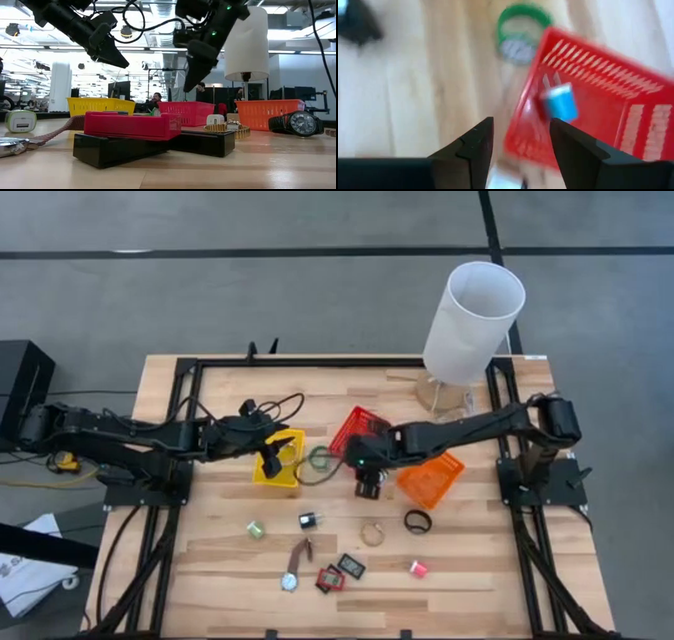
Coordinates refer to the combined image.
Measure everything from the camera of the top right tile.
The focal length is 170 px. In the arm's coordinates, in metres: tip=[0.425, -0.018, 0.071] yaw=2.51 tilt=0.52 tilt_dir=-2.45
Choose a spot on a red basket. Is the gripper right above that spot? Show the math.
Red basket: at (600, 110)
Where the gripper would land: (514, 123)
Gap right in the image ≈ 0.117 m
Gap up in the image ≈ 0.015 m
Image right, in the arm's axes = (cos(yaw), sin(yaw)) = (cos(2.51), sin(2.51)) = (-0.807, 0.590)
Image up, in the arm's axes = (-sin(yaw), cos(yaw)) = (-0.590, -0.807)
Move = gap right * image right + gap up * image up = 0.117 * (-0.807, 0.590) + 0.015 * (-0.590, -0.807) = (-0.103, 0.057) m
Target = tip + move = (0.425, -0.018) + (-0.103, 0.057) = (0.322, 0.039) m
Length of the move = sqrt((-0.103)^2 + 0.057^2) = 0.118 m
Lined up (within 0.02 m)? 0.118 >= 0.02, so no
